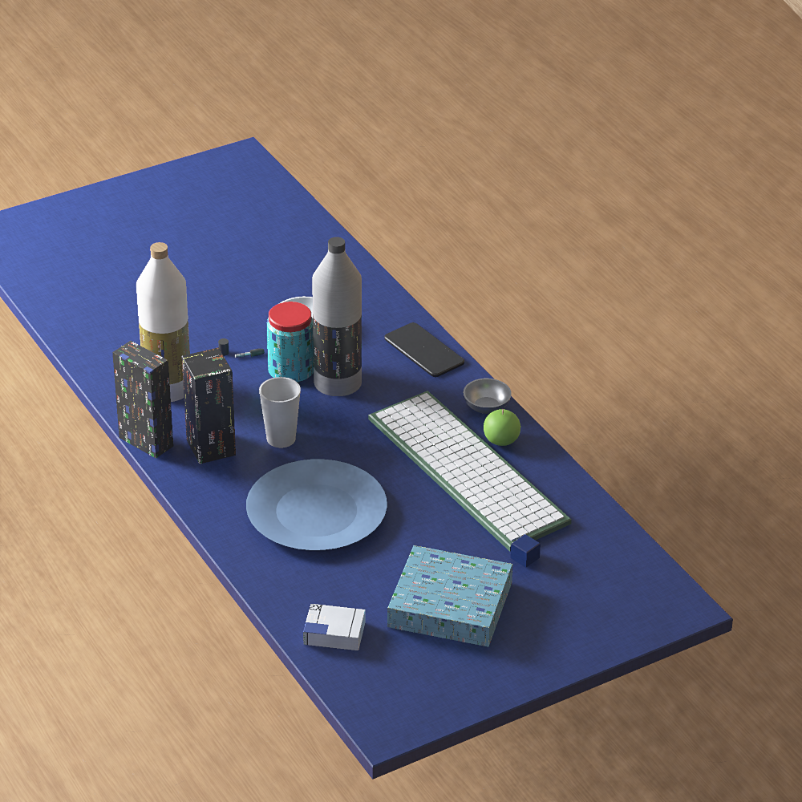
Along the camera's viewing axis, the box at x=334, y=626 is 4.04 m out.
From the lens, point x=338, y=390 is about 4.56 m away.
Measured from the camera, point x=316, y=516 is 4.29 m away.
The segment joining the block at x=525, y=550 and point x=74, y=200 has a length of 1.41 m.
Measured point to point, the box at x=334, y=626 and the bowl at x=487, y=394 are 0.70 m apart.
In camera coordinates, the bowl at x=487, y=394 has a depth of 4.56 m.
The estimated distance from the plate at x=316, y=504 to point x=338, y=390 is 0.31 m.
The picture puts point x=74, y=200 at a depth of 5.07 m.
